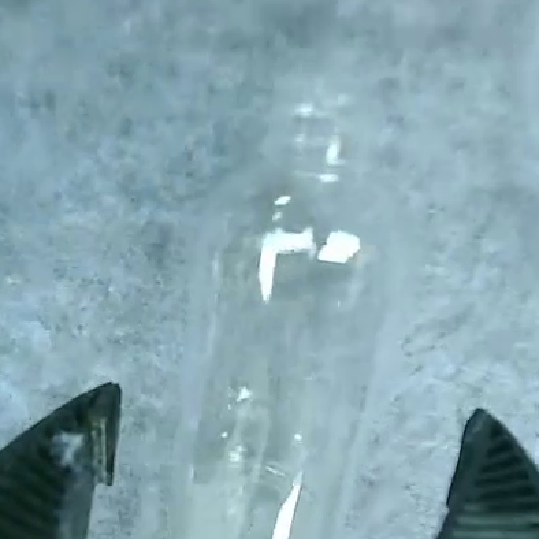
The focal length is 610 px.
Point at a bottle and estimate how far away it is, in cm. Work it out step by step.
Pixel: (289, 312)
Opposite edges: (195, 334), (373, 353)
Apparent size = sqrt((373 - 195)^2 + (353 - 334)^2) = 179 px
True size: about 4.4 cm
Depth = focal length * true size / apparent size = 610 * 4.4 / 179 = 15.0 cm
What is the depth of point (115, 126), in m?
0.13
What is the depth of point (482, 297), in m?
0.14
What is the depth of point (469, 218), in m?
0.13
